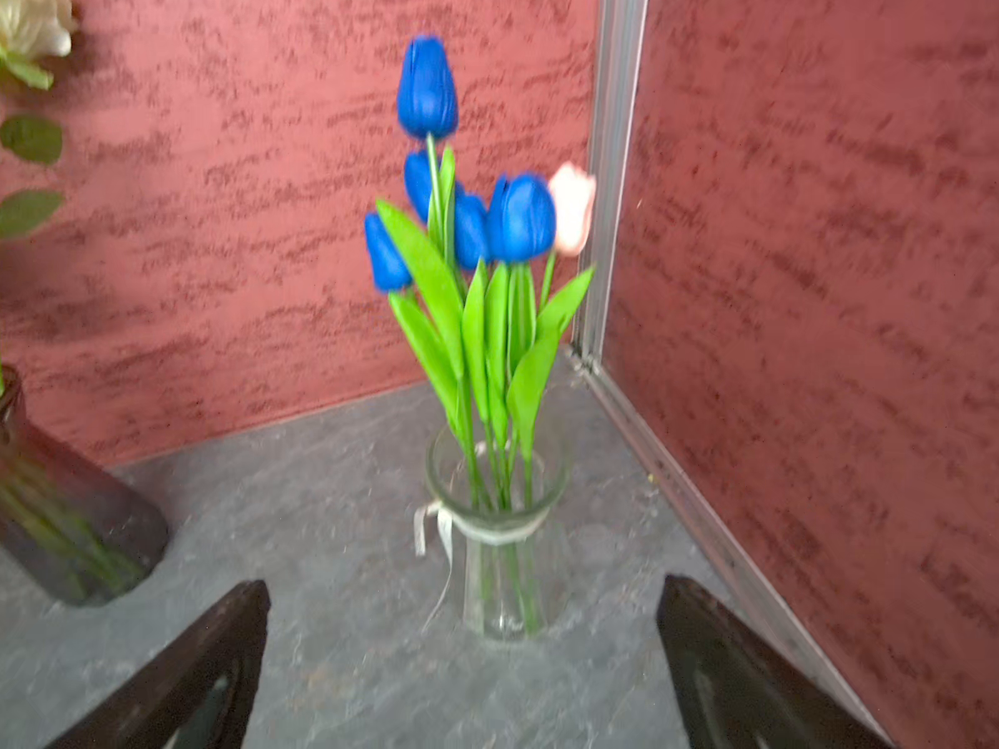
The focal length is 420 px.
Query: Grasp planning: width of the blue tulip at pixel (x=425, y=87)? Answer in mm.
Result: 29
Query: From the camera, how far is the blue tulip at pixel (x=425, y=87)? Answer in mm.
Result: 216
